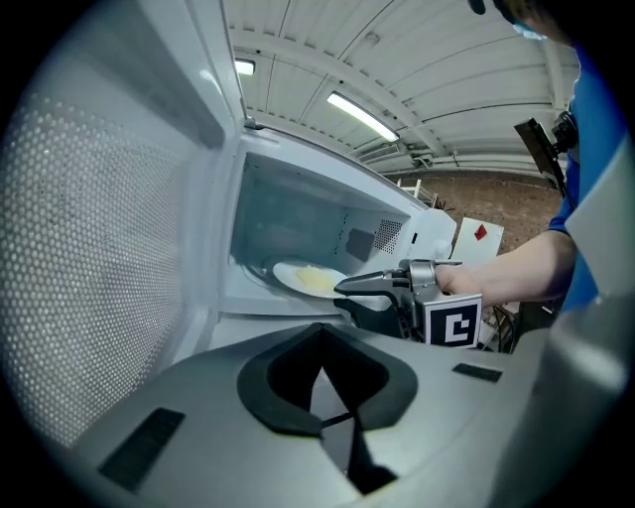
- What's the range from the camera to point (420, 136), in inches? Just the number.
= 65.1
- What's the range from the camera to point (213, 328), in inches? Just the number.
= 5.7
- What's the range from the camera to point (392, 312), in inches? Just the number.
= 6.9
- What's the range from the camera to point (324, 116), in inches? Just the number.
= 86.4
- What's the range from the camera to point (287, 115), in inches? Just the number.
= 92.5
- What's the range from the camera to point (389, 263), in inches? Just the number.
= 11.2
